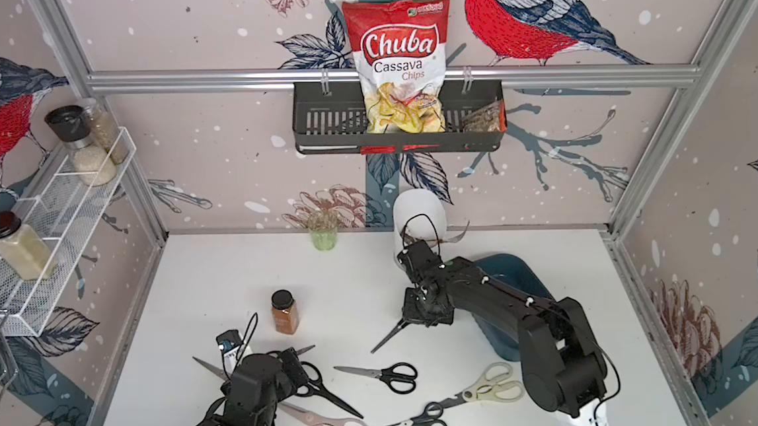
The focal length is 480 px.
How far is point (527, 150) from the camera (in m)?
1.135
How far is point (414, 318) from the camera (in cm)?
96.0
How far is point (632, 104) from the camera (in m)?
1.038
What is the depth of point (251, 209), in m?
1.234
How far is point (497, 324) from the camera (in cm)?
68.1
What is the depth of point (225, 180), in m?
1.159
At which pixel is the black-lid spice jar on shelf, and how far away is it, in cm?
(92, 166), 84.1 cm
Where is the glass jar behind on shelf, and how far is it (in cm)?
(117, 146), 88.2 cm
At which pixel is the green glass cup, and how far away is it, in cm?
(324, 234), 112.9 cm
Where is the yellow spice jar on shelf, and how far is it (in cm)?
(23, 249), 67.7 cm
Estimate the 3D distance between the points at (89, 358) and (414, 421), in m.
0.667
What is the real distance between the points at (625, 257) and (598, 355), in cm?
71.8
